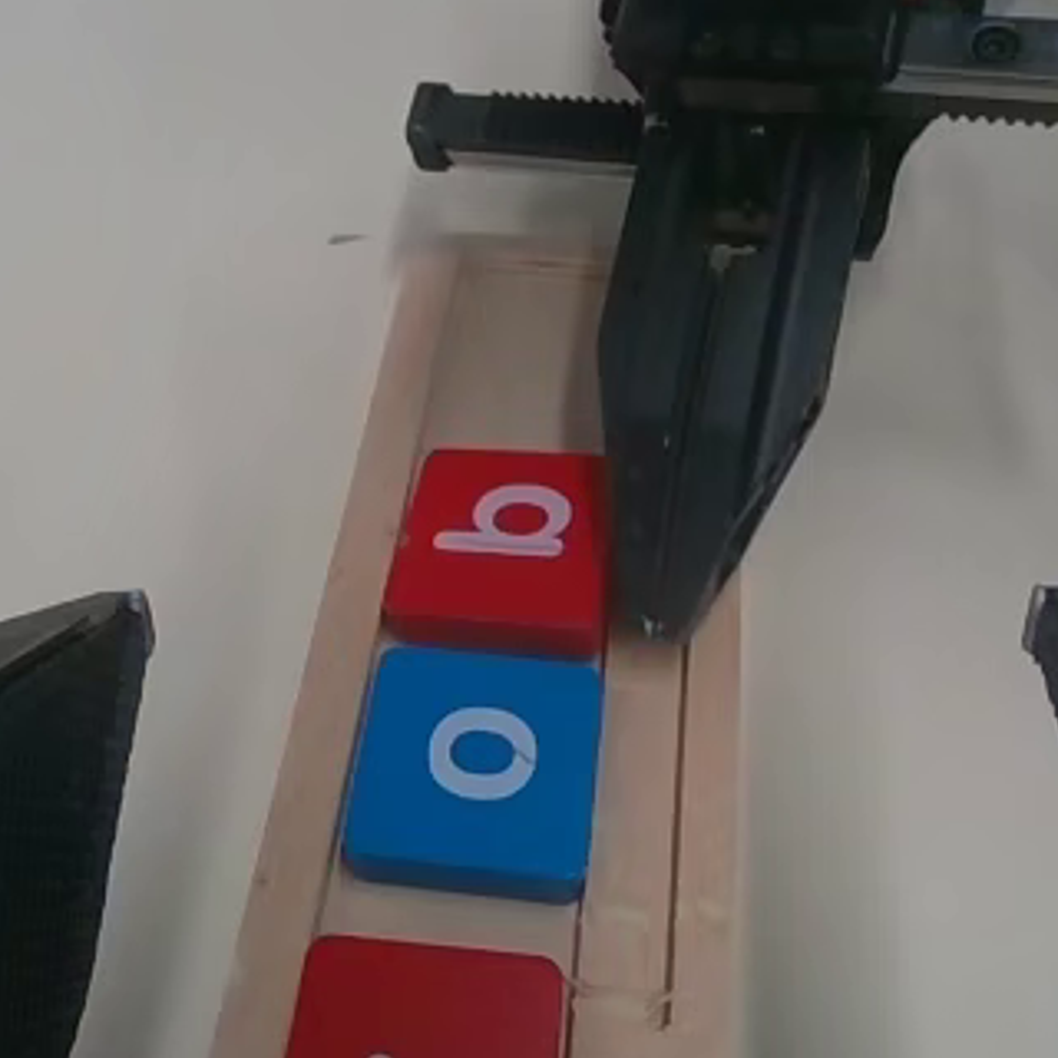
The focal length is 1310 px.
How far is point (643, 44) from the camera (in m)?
0.17
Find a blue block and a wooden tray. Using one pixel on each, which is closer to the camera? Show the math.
Blue block: at (474, 758), depth ≈ 16.1 cm
Wooden tray: at (490, 358), depth ≈ 20.9 cm
Depths: 16.1 < 20.9
Closer to the camera: blue block
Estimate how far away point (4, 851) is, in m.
0.07
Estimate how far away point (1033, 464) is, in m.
0.20
